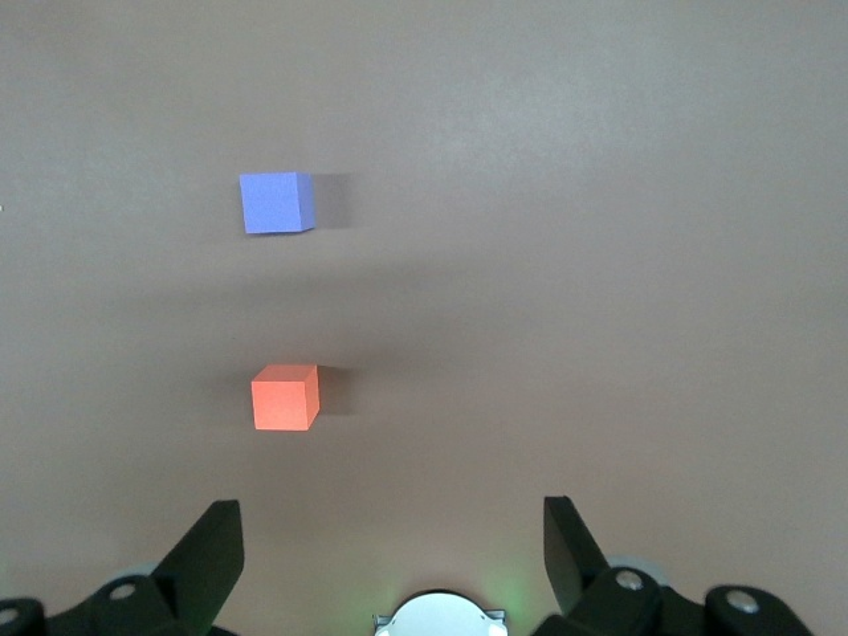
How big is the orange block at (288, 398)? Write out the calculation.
Physical span ≈ 7.8 cm
Opposite edges: (252, 398), (319, 398)
Span in the image = 319 − 252 = 67 px
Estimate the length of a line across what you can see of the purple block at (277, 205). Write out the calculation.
Physical span ≈ 6.1 cm
Opposite edges: (275, 172), (279, 233)
Span in the image = √((279 − 275)² + (233 − 172)²) = 61 px
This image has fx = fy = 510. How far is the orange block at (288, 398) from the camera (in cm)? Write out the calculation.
Depth = focal length × physical span ÷ span in the image = 510 × 7.8 ÷ 67 = 59.4 cm
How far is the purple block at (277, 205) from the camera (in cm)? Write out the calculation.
Depth = focal length × physical span ÷ span in the image = 510 × 6.1 ÷ 61 = 51.0 cm
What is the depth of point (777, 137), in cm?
54.8
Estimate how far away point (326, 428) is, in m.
0.66
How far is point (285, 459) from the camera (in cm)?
67.5
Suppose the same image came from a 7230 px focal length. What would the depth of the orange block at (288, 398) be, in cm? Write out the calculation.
Depth = focal length × physical span ÷ span in the image = 7230 × 7.8 ÷ 67 = 841.7 cm
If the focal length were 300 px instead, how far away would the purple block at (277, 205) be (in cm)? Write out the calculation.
Depth = focal length × physical span ÷ span in the image = 300 × 6.1 ÷ 61 = 30.0 cm
